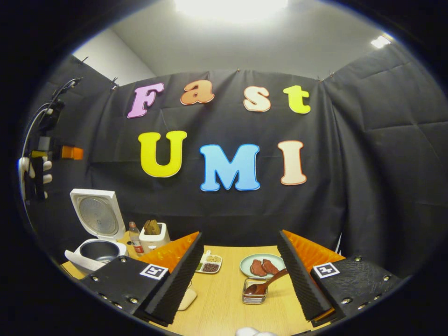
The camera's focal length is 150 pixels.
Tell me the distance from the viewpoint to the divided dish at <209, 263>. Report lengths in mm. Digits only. 541
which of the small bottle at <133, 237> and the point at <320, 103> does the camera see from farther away point at <320, 103>
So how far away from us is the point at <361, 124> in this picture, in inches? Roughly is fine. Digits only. 23
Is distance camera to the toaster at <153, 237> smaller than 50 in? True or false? true
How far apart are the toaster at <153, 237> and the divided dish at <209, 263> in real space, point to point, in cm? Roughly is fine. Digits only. 28
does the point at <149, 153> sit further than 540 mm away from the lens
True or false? true
